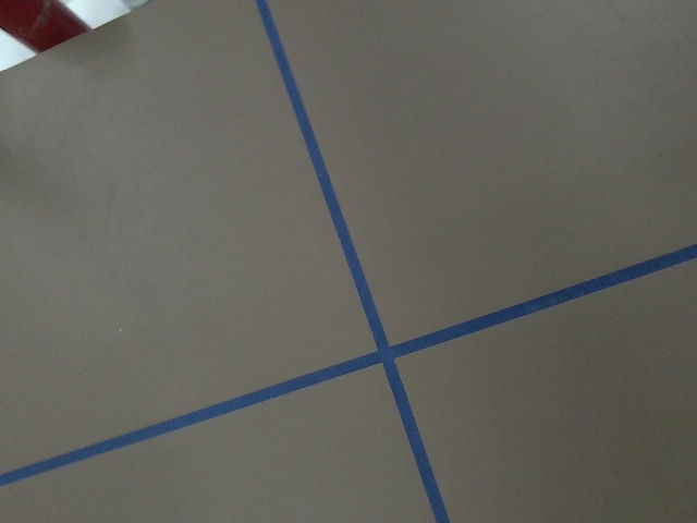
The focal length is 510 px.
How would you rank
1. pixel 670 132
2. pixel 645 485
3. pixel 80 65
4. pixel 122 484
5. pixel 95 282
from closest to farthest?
1. pixel 645 485
2. pixel 670 132
3. pixel 122 484
4. pixel 95 282
5. pixel 80 65

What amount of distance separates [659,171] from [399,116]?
0.21 m

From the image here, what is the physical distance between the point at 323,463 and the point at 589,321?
23.5 cm

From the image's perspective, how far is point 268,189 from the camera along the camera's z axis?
0.45 meters

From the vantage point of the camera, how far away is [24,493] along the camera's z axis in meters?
0.45

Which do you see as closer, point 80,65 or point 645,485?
point 645,485

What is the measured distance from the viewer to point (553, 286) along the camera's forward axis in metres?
0.39

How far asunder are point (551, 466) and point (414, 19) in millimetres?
387

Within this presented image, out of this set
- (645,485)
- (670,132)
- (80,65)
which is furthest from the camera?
(80,65)

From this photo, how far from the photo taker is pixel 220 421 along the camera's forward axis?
0.43 m

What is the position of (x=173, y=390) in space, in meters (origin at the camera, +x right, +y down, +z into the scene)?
(-0.151, 0.109, 0.437)

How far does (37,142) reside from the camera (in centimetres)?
50.0

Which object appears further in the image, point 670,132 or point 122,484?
point 122,484

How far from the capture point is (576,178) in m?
0.40

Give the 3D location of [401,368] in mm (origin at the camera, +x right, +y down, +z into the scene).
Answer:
(42, 84, 407)

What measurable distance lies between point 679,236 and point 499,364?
0.17 meters

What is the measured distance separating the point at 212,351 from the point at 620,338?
0.33 m

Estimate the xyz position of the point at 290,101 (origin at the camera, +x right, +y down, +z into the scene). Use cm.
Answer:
(-5.3, -14.7, 45.9)

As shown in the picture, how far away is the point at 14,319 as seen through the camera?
475 mm

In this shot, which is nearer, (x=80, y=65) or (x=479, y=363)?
(x=479, y=363)

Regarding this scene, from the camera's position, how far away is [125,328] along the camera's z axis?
454 millimetres

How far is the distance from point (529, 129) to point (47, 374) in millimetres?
476

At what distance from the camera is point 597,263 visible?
1.282ft
